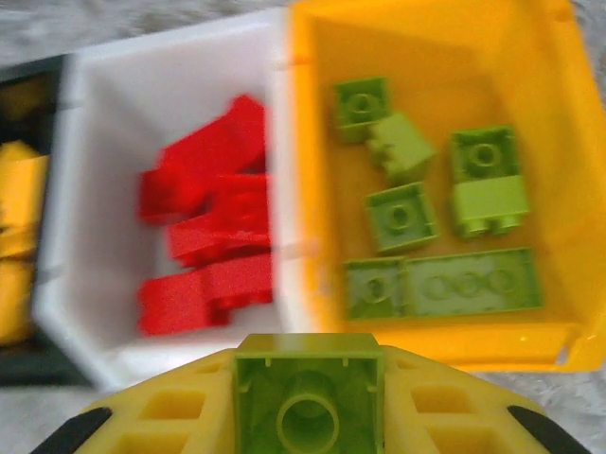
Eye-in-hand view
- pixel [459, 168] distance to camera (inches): 8
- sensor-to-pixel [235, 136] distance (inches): 9
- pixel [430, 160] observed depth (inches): 8
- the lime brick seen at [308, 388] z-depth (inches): 3
